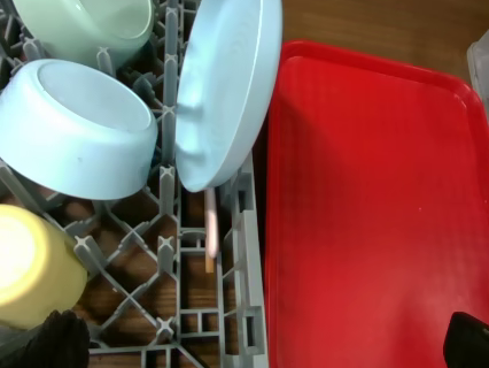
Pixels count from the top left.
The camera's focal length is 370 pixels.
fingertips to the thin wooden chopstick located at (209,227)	223 mm
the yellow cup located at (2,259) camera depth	198 mm
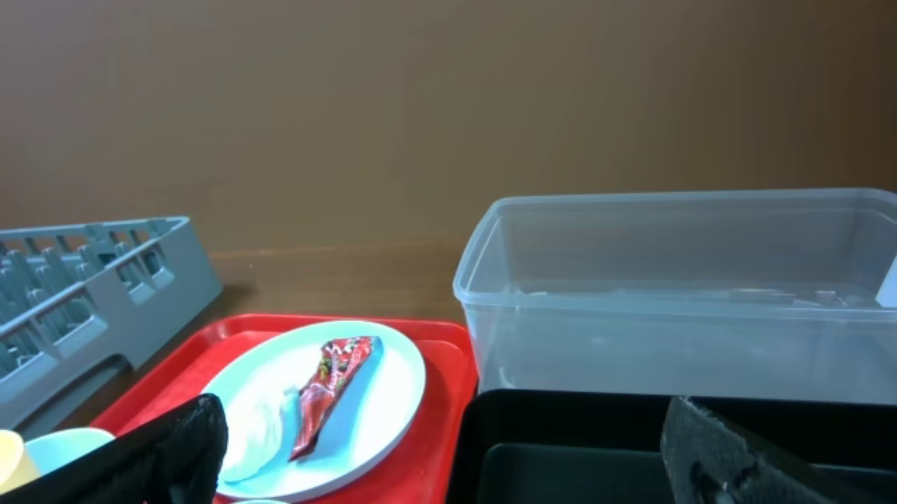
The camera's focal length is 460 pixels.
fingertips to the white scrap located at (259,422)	303 mm
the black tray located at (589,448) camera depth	296 mm
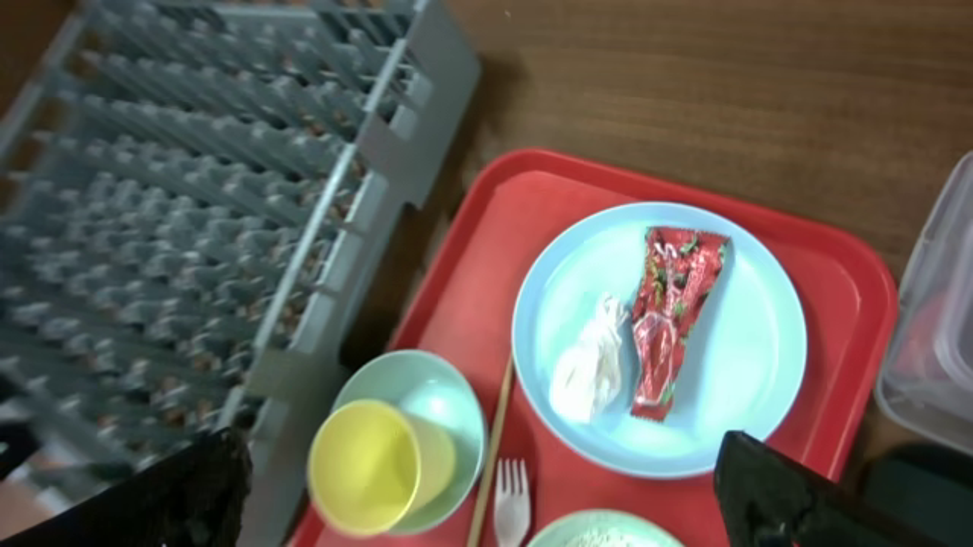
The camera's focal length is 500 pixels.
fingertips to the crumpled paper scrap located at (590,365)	259 mm
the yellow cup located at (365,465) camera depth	317 mm
